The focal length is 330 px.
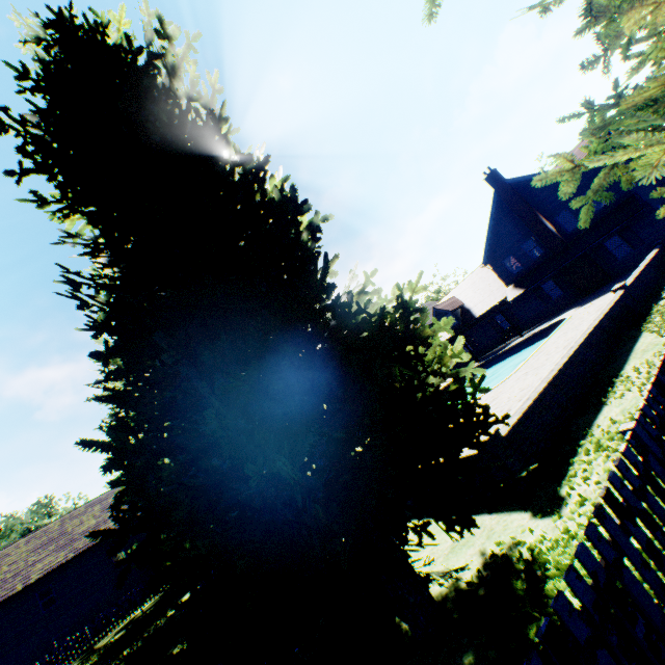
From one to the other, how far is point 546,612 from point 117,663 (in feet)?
56.5

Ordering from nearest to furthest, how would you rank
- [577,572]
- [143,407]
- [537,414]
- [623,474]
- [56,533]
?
[577,572]
[623,474]
[143,407]
[537,414]
[56,533]

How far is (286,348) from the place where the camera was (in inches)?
143

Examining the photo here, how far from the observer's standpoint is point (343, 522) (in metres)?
3.16

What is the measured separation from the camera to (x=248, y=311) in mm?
4281

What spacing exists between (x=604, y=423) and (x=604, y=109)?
6043 millimetres

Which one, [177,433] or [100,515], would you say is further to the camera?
[100,515]

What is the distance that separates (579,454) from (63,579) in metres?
38.4

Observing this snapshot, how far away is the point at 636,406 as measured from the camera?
6090mm

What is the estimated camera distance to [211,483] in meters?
3.43

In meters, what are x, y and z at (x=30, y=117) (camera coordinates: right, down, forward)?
(-5.07, -3.60, 5.58)

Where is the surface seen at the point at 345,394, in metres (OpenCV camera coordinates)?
(0.15, 0.70, 3.78)

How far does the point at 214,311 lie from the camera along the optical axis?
406 cm

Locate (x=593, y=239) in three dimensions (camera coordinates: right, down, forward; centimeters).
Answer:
(1810, -644, 2303)

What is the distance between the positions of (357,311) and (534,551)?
3931 mm

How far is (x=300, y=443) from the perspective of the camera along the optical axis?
3.39m

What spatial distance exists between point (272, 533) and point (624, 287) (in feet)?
50.2

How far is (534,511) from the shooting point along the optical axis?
5.22 m

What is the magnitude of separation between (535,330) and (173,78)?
27008 mm

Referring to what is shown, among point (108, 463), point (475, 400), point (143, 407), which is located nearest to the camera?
point (108, 463)

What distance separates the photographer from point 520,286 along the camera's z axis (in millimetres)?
28078

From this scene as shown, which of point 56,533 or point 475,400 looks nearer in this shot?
point 475,400

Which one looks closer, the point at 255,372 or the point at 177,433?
the point at 255,372
